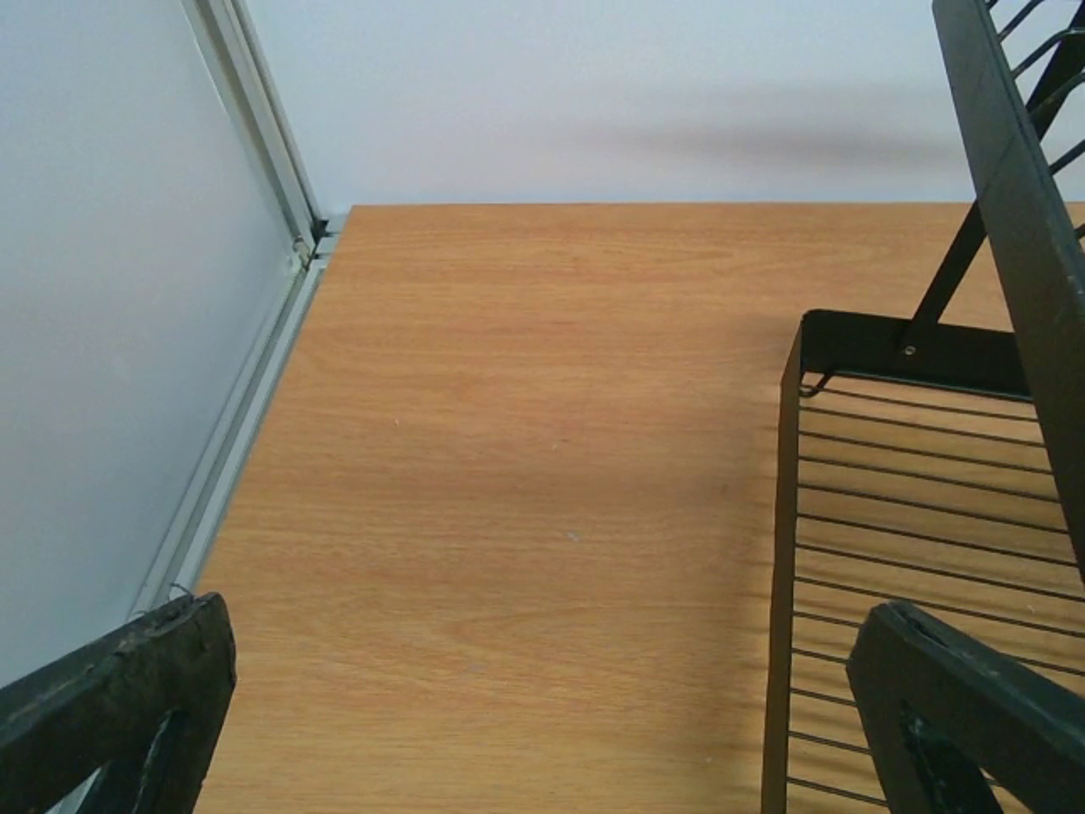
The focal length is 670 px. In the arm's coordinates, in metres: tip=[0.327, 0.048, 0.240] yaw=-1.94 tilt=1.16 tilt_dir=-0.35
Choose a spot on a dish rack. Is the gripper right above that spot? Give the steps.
Dish rack: pixel (933, 453)
Going straight down, the gripper lands: below the picture
Gap right in the picture ≈ 0.215 m
Gap up in the picture ≈ 0.190 m
Picture right, in the arm's axes = (cos(yaw), sin(yaw)) = (cos(-1.94), sin(-1.94)) = (-0.361, -0.933)
Picture up, in the arm's axes = (-sin(yaw), cos(yaw)) = (0.933, -0.361)
Move = gap right × picture right + gap up × picture up = 0.215 × (-0.361, -0.933) + 0.190 × (0.933, -0.361) = (0.100, -0.269) m
Goal = tip + move = (0.327, 0.048) + (0.100, -0.269) = (0.427, -0.221) m
Length of the move = √(0.100² + (-0.269)²) = 0.287 m
Lined up (within 0.02 m)? 0.287 ≥ 0.02, so no
